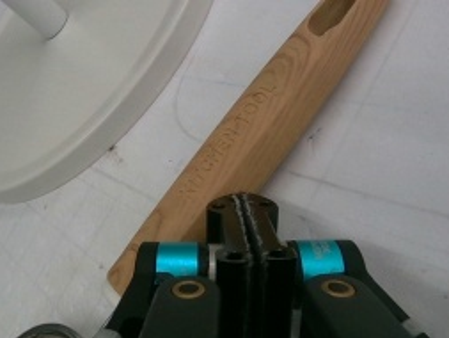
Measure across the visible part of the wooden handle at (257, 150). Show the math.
Real span ≈ 2.1 cm
Opposite edges: (220, 121), (278, 166)
Apparent span = √((278 − 220)² + (166 − 121)²) = 73 px
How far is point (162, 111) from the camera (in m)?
0.155
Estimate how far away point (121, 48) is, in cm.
16.9
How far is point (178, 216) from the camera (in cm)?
10.0
